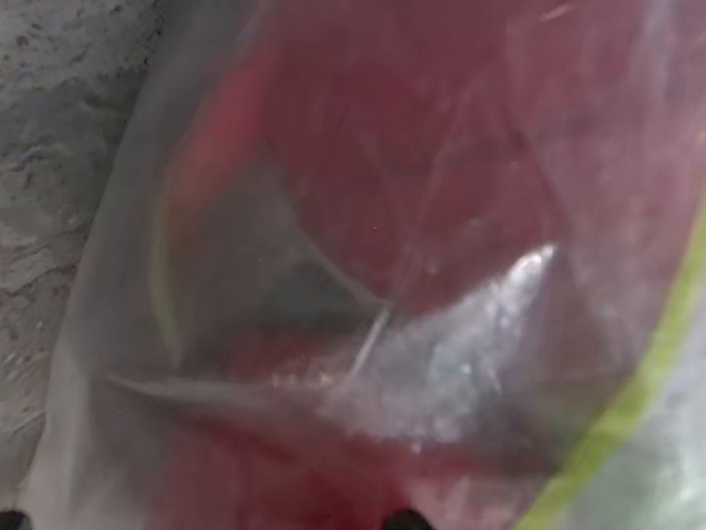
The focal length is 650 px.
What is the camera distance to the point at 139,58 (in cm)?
12.8

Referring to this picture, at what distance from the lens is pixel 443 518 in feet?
0.33

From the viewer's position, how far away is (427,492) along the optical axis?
100 millimetres

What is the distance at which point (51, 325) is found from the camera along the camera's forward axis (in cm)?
12.8

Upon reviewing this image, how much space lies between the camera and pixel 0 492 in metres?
0.13

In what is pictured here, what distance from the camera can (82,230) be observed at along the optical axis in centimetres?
12.7

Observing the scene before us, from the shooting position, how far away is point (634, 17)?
3.75 inches
